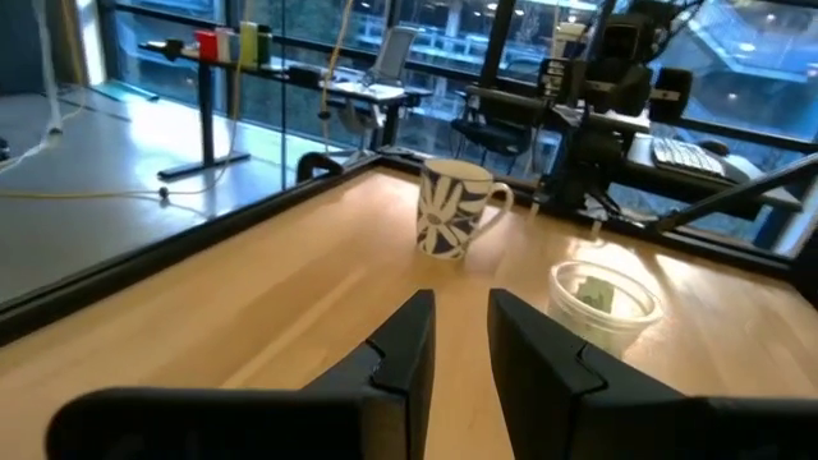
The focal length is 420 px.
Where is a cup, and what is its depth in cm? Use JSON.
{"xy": [458, 185], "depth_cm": 46.6}
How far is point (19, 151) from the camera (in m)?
2.51
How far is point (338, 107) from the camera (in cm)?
264.3
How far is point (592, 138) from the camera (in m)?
0.67
